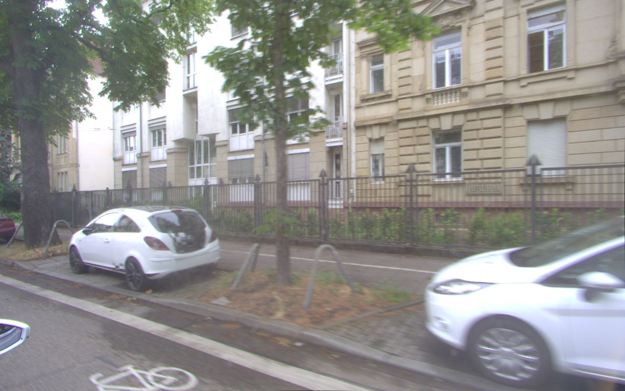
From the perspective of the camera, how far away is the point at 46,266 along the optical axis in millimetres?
7958

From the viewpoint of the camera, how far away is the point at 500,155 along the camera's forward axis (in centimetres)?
1191

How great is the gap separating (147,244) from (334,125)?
12.6 feet

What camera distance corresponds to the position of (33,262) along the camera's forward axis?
815cm

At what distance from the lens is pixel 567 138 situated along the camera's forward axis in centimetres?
1112

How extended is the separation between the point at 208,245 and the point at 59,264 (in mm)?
4679

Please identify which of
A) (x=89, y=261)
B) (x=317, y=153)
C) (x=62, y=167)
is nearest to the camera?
(x=89, y=261)

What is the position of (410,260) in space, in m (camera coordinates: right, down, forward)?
(2.27, 1.30, 7.38)

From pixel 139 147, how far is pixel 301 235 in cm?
2021

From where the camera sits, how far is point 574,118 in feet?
35.8

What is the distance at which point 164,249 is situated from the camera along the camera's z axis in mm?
5701

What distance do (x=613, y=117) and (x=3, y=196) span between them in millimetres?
38483

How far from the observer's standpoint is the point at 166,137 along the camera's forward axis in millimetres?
27656

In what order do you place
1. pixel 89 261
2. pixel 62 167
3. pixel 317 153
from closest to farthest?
pixel 89 261 → pixel 317 153 → pixel 62 167

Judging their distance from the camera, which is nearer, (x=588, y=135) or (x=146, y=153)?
(x=588, y=135)

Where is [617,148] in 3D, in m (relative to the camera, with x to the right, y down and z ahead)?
(9.86, -1.66, 10.35)

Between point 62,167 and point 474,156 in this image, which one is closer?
point 474,156

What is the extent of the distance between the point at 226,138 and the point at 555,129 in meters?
16.2

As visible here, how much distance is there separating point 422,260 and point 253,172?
42.8ft

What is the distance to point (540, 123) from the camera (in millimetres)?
11601

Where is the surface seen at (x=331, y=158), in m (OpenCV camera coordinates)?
(0.96, -2.12, 16.44)

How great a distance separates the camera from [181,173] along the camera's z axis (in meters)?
22.3

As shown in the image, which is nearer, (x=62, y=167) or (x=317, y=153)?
(x=317, y=153)
